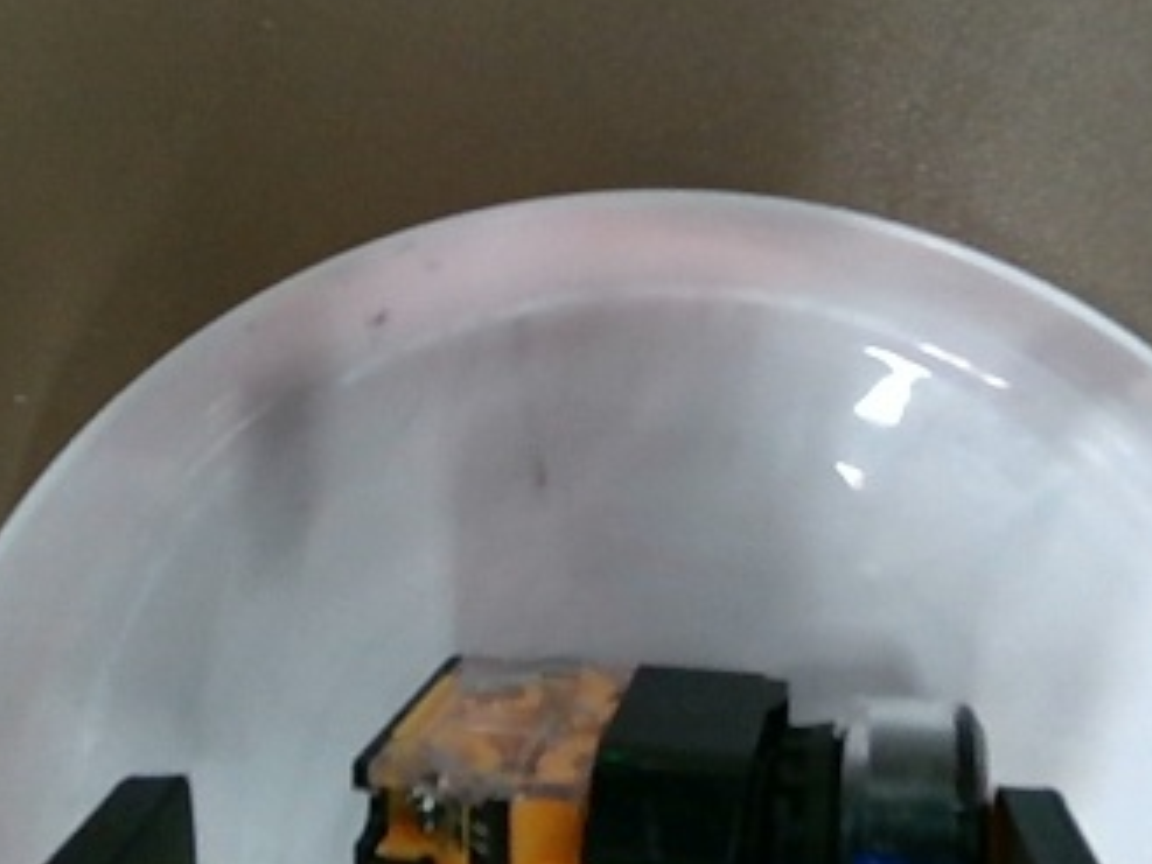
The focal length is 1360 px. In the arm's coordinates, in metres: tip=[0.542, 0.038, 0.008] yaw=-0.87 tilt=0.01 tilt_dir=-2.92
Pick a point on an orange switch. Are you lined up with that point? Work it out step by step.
Orange switch: pixel (670, 851)
Where the gripper would land: (605, 820)
Offset right in the image ~ 0.009 m
Offset up in the image ~ 0.007 m (measured parallel to the ground, though from here the point appears below the landing spot)
Image right, in the arm's axes = (cos(yaw), sin(yaw)) = (cos(-0.87), sin(-0.87)) = (0.645, -0.764)
Image up, in the arm's axes = (-sin(yaw), cos(yaw)) = (0.764, 0.645)
Move = offset right * image right + offset up * image up = 0.009 * (0.645, -0.764) + 0.007 * (0.764, 0.645) = (0.011, -0.002) m
Goal = tip + move = (0.542, 0.038) + (0.011, -0.002) = (0.553, 0.036) m
Length of the move = sqrt(0.011**2 + (-0.002)**2) = 0.011 m
Lined up (within 0.02 m)? 0.011 < 0.02, so yes
